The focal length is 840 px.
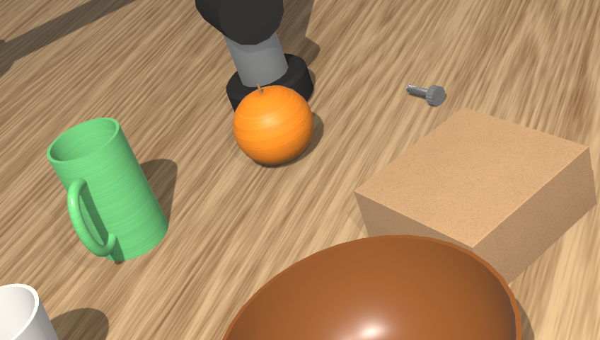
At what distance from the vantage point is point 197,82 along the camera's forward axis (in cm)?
100.9

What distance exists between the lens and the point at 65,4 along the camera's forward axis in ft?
4.604

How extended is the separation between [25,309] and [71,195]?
110mm

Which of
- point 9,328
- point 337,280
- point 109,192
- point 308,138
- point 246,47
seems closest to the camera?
point 337,280

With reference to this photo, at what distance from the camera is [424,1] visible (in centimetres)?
100.1

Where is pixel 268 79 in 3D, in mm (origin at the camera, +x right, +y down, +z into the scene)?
(-32, -93, 869)

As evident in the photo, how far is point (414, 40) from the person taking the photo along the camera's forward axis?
93.0 centimetres

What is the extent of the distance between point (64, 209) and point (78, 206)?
18.3 centimetres

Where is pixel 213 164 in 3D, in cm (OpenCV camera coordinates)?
(-8.7, -0.5, 84.4)

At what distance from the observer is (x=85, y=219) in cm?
74.0

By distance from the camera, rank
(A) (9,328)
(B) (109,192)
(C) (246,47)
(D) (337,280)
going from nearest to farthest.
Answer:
(D) (337,280) → (A) (9,328) → (B) (109,192) → (C) (246,47)

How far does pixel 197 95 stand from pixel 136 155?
0.378ft

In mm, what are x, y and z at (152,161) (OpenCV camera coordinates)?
(-155, -9, 888)

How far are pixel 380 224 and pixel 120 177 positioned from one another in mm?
230

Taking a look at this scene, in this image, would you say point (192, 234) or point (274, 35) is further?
point (274, 35)

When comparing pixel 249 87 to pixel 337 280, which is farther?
pixel 249 87

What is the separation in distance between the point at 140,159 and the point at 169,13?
389mm

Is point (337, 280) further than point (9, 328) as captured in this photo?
No

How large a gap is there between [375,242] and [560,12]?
1.450ft

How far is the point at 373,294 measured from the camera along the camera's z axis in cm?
57.6

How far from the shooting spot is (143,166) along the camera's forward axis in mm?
884

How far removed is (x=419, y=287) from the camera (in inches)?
22.16

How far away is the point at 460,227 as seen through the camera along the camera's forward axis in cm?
57.3
